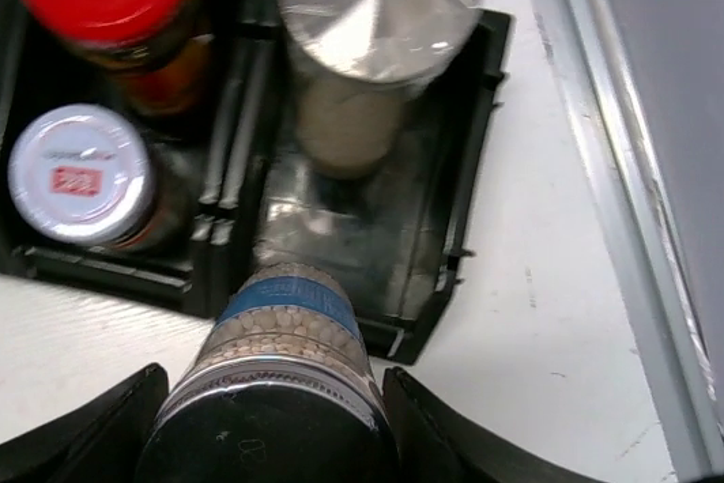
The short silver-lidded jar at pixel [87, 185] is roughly 7.9cm across.
